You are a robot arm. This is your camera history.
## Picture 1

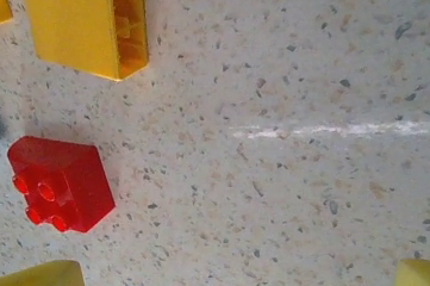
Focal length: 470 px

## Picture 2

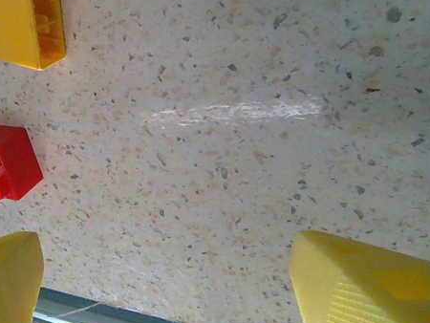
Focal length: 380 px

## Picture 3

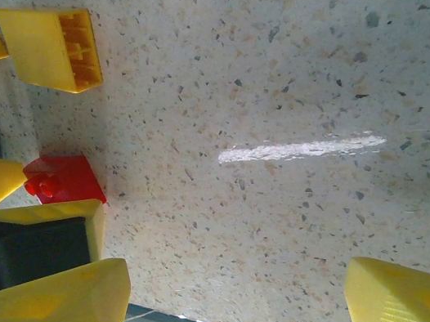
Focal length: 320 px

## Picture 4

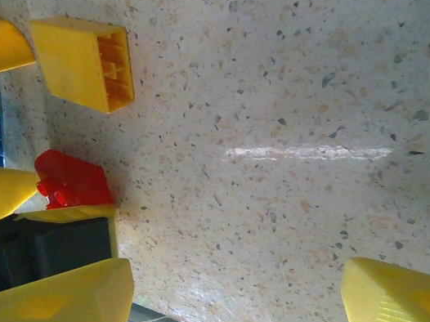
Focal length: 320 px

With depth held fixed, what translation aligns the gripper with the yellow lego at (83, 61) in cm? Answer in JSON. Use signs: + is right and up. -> {"right_cm": -5.8, "up_cm": 5.1}
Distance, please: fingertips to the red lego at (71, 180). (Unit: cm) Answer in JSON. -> {"result_cm": 12.7}
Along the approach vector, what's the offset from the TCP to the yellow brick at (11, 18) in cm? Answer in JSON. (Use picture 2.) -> {"result_cm": 6.7}
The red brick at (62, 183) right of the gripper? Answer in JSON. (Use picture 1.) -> {"result": false}
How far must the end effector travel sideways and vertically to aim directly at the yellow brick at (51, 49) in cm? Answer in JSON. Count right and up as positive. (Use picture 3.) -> {"right_cm": -7.4, "up_cm": 5.4}
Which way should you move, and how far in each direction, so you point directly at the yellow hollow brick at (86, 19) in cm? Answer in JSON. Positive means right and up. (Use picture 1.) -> {"right_cm": -4.6, "up_cm": 3.3}
